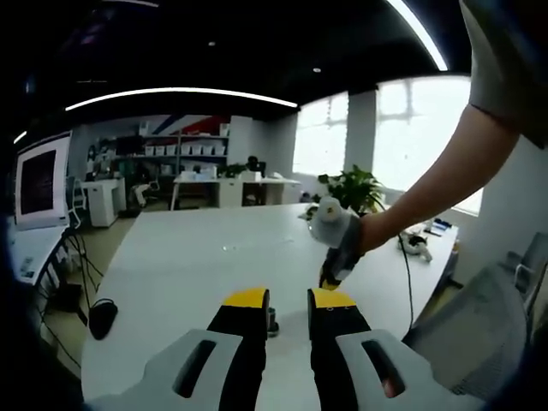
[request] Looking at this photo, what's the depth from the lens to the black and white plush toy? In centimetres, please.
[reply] 73
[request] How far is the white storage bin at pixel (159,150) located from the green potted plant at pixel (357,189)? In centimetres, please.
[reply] 554
